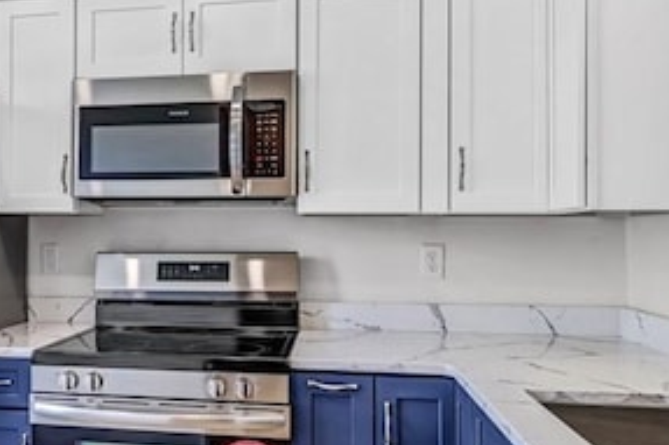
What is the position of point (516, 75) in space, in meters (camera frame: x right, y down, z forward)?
(0.54, -0.45, 2.51)

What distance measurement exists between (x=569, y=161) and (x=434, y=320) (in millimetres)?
724

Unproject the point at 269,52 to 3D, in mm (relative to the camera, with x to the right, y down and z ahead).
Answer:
(-231, -569, 2514)

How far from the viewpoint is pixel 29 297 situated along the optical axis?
8.93 feet

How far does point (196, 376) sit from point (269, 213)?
863 mm

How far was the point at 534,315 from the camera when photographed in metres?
2.71

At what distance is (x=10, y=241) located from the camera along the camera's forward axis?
2.61 meters

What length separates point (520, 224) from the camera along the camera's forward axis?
2.76 meters

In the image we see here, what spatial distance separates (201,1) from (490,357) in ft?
4.86

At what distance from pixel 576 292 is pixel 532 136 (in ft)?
1.99

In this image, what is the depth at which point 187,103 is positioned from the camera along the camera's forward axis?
7.90 ft

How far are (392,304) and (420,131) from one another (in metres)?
0.62

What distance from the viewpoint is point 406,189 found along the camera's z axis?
8.21ft

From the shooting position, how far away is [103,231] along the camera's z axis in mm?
2734

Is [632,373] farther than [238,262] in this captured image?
No

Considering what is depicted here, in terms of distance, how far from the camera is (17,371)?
6.90 ft

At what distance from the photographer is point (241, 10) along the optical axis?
8.27ft

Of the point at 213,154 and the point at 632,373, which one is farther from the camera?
the point at 213,154

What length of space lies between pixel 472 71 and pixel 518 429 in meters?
1.41

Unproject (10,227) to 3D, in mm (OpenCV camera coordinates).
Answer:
(-1227, 13, 2610)
